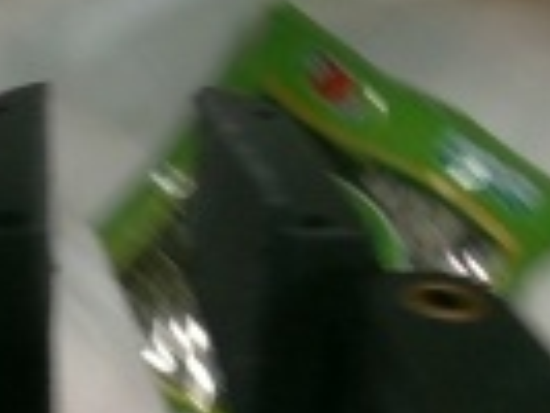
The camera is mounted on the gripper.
[request] Answer this for the image: the spot at pixel (266,402) closer to the camera than the spot at pixel (146,278)?
Options: Yes | No
[reply] Yes
[request] What distance is the spot at pixel (72,125) from the camera at?
Options: 23.8 cm | 16.8 cm
[reply] 23.8 cm
[request] From where the camera stands, is the spot at pixel (233,121) or the spot at pixel (175,200) closer?
Options: the spot at pixel (175,200) | the spot at pixel (233,121)
[reply] the spot at pixel (233,121)
[request] Give an estimate of the distance between the spot at pixel (146,278) and the spot at pixel (266,402).
Options: 15.7 cm | 25.9 cm
[reply] 15.7 cm
[request] what is distance of the spot at pixel (14,307) to the camera
Options: 17.4 cm | 8.1 cm
[reply] 8.1 cm
[request] Say whether the spot at pixel (531,353) is located less than 4 cm from the camera that shot this.
Options: Yes | No
[reply] No
